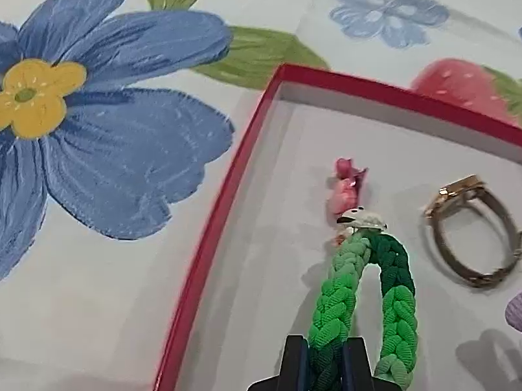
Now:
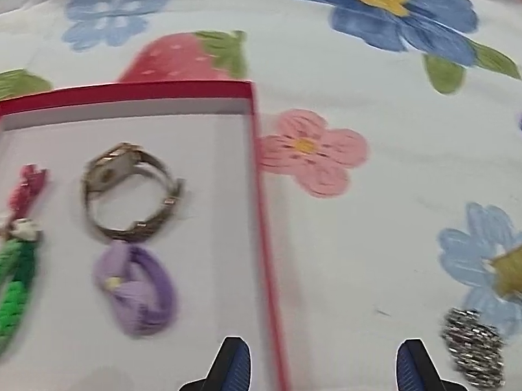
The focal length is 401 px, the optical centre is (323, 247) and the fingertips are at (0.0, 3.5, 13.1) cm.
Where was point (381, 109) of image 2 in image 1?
out of view
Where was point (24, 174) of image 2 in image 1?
[342, 168]
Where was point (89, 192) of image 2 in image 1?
[432, 217]
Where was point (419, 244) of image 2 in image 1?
out of view
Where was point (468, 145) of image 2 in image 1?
out of view
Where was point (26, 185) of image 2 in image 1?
[354, 184]
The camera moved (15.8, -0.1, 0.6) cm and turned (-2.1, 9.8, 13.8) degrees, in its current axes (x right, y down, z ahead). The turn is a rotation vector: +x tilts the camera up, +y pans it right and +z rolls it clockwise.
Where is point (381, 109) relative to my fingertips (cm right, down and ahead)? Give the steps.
Match in image 1: out of view, so can't triangulate
Depth by eye ≈ 31.5 cm
Right of the camera ≈ 4.8 cm
Down from the camera ≈ -11.5 cm
From the fingertips = (right, down, depth) − fingertips = (4.8, -11.5, 31.5) − (0.0, 3.5, 13.1) = (4.8, -15.0, 18.4) cm
If I closed now, would that point be between the fingertips? no
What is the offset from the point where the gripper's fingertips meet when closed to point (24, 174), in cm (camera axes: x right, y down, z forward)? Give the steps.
Match in image 1: (342, 168)
Lens distortion: too large to triangulate
Depth by eye ≈ 20.2 cm
Right of the camera ≈ -19.2 cm
Down from the camera ≈ -4.7 cm
From the fingertips = (right, down, depth) − fingertips = (-19.2, -4.7, 20.2) − (0.0, 3.5, 13.1) = (-19.2, -8.2, 7.1) cm
If I closed now, would that point be between the fingertips? no
